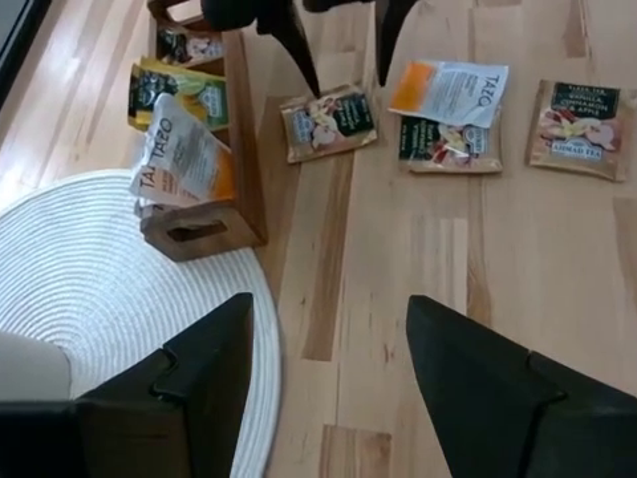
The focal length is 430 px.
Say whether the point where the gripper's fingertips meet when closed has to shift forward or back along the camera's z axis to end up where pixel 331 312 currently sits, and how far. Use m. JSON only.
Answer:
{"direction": "forward", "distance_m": 0.200}

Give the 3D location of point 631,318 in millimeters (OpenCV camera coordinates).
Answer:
(194, 49, 273)

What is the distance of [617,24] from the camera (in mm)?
357

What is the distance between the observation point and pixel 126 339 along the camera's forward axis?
33.0cm

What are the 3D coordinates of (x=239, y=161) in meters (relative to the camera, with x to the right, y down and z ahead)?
(-0.060, -0.059, 0.324)

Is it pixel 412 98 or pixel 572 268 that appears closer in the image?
pixel 572 268

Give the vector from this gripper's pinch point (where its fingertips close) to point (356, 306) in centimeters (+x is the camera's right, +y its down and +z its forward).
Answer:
(2.2, 2.8, 19.8)

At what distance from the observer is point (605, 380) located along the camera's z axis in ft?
0.86

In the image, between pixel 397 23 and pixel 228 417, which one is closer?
pixel 228 417

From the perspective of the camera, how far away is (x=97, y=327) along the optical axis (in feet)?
1.11

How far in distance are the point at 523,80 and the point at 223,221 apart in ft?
0.87

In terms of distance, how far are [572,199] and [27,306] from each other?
1.451 feet

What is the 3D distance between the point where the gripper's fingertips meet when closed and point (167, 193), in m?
0.20

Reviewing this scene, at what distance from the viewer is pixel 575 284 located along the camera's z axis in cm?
28.7

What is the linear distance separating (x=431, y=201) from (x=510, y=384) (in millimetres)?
272

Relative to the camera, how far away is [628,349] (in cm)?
26.6

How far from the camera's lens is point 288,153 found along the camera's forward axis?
369mm

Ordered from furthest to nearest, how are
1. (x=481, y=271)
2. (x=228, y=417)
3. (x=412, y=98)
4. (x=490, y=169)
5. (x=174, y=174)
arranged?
(x=412, y=98)
(x=490, y=169)
(x=481, y=271)
(x=174, y=174)
(x=228, y=417)

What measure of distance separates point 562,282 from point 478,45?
21.4cm

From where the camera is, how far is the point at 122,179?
39.2 centimetres

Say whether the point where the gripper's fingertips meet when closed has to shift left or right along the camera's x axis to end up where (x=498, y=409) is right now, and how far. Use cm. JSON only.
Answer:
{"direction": "right", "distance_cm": 2.4}

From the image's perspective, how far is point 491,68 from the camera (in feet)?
1.18

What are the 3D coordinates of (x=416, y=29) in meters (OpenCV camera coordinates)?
(0.088, -0.191, 0.396)

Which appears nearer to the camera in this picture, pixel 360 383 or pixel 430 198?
pixel 360 383

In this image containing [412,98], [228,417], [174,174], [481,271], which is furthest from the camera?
[412,98]

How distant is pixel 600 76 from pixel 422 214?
17.9 centimetres

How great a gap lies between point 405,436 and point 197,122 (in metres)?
0.26
